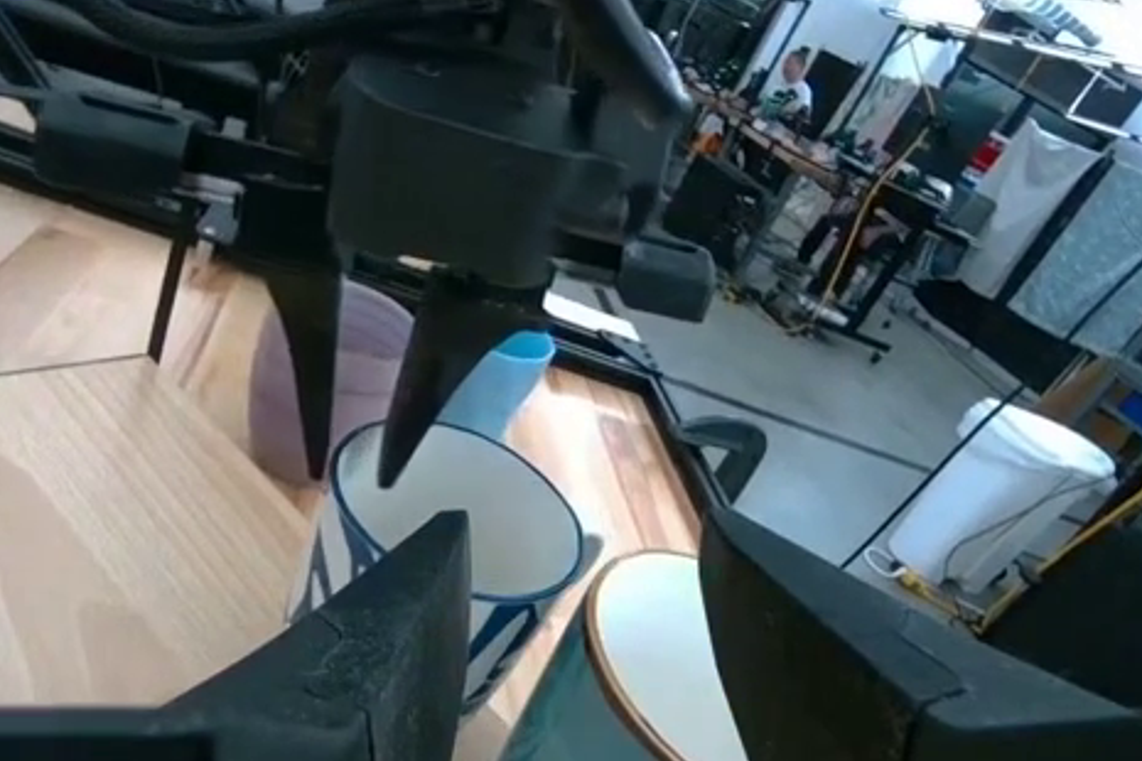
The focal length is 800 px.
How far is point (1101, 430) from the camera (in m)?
3.762
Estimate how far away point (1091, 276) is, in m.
4.625
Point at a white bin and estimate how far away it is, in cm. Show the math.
Pixel: (1030, 467)
Endpoints: (927, 577), (1071, 433)
Apparent size = sqrt((1071 - 927)**2 + (577 - 433)**2) = 204 px
Actual size ~ 64.8 cm
Depth = focal length * actual size / apparent size = 800 * 64.8 / 204 = 254.1 cm
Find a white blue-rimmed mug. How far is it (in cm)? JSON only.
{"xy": [534, 548], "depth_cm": 27.2}
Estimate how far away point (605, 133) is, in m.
0.172
